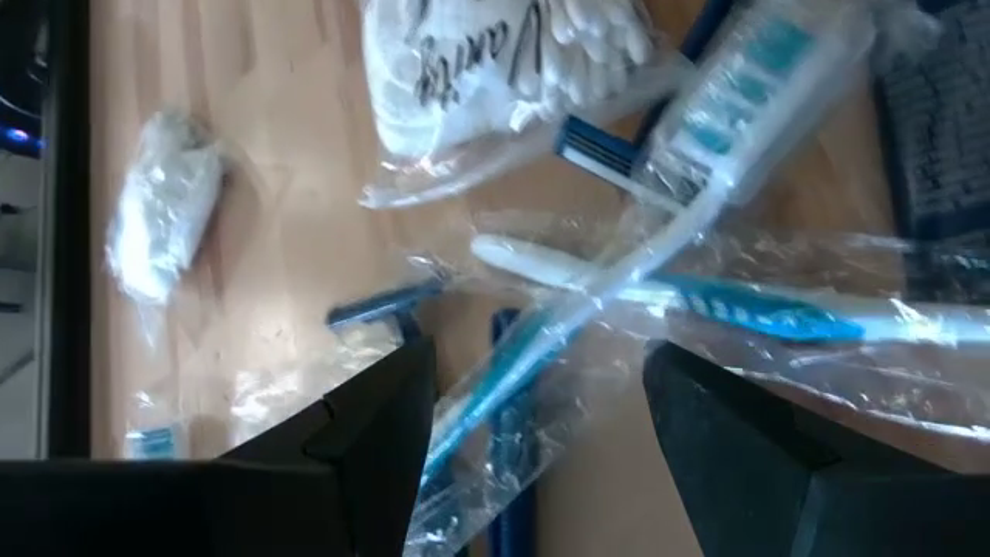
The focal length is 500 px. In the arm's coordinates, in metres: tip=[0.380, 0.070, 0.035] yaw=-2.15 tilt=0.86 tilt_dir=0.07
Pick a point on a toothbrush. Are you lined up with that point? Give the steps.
Toothbrush: pixel (802, 316)
Going straight down, the gripper lands at: (589, 379)
Offset right in the picture ≈ 0.049 m
Offset up in the picture ≈ 0.007 m
Picture right, in the arm's axes = (cos(yaw), sin(yaw)) = (cos(-2.15), sin(-2.15)) = (-0.547, -0.837)
Picture up, in the arm's axes = (-sin(yaw), cos(yaw)) = (0.837, -0.547)
Move = offset right · picture right + offset up · picture up = 0.049 · (-0.547, -0.837) + 0.007 · (0.837, -0.547) = (-0.021, -0.045) m
Target = tip + move = (0.380, 0.070) + (-0.021, -0.045) = (0.359, 0.025) m
Length of the move = √((-0.021)² + (-0.045)²) = 0.050 m
Lined up (within 0.02 m)? 0.050 ≥ 0.02, so no
